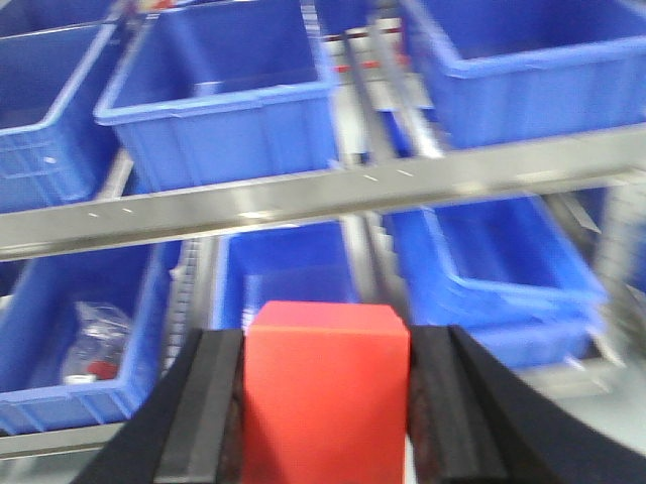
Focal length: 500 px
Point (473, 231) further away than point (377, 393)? Yes.
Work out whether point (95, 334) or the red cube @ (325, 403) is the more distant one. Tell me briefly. Point (95, 334), by depth.
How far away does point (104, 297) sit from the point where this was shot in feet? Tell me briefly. Estimated at 5.0 ft.
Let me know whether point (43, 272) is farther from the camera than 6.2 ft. No.
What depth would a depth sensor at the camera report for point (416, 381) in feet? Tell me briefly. Its depth is about 0.3 ft.
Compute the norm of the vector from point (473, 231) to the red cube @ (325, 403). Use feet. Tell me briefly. Somewhere around 5.1 ft.
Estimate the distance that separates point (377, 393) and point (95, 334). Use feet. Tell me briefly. Best guess: 4.7 ft.
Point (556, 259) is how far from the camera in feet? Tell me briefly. Close to 3.6 ft.
